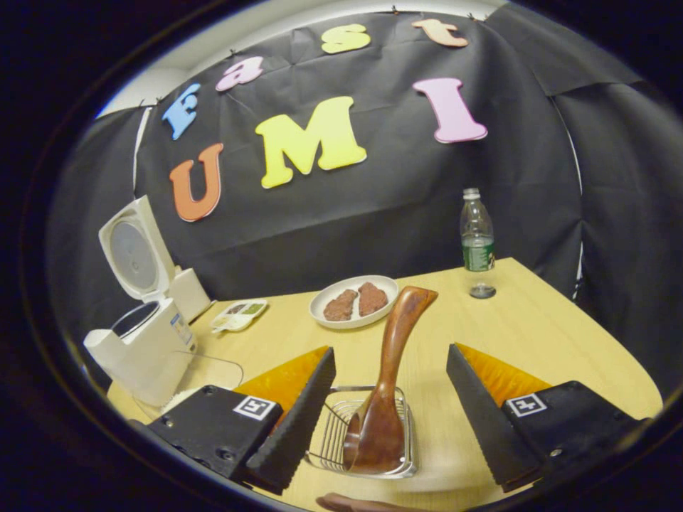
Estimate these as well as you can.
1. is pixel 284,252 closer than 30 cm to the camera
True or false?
false
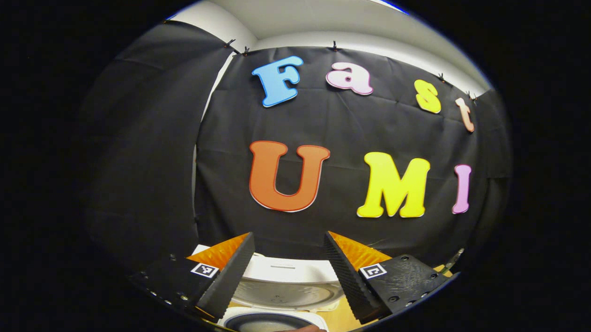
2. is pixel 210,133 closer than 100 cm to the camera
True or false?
true
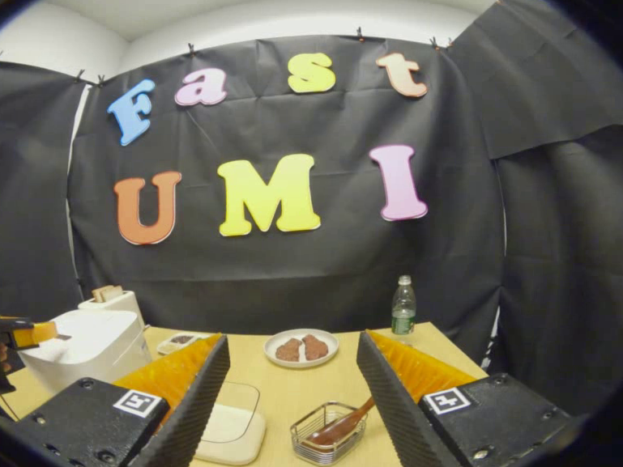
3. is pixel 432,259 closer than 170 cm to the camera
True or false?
true
